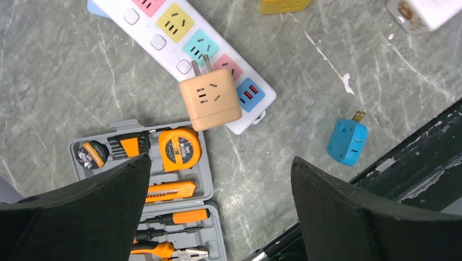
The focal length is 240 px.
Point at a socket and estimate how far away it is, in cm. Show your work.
Position in the image: (175, 23)
Endpoints: (165, 33), (185, 12)
Size in pixels = sqrt((185 - 165)^2 + (33 - 12)^2) = 29 px
True size: about 3.4 cm
Distance from the camera = focal length * true size / size in pixels = 240 * 3.4 / 29 = 28.1 cm
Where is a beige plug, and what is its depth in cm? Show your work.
Position in the image: (209, 92)
Endpoints: (184, 99), (233, 83)
Size in pixels = sqrt((233 - 184)^2 + (99 - 83)^2) = 52 px
True size: about 5.5 cm
Distance from the camera = focal length * true size / size in pixels = 240 * 5.5 / 52 = 25.4 cm
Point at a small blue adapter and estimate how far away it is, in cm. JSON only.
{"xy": [348, 137], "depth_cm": 29.4}
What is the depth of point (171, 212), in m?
0.36
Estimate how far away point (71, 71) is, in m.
0.35
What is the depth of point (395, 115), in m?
0.34
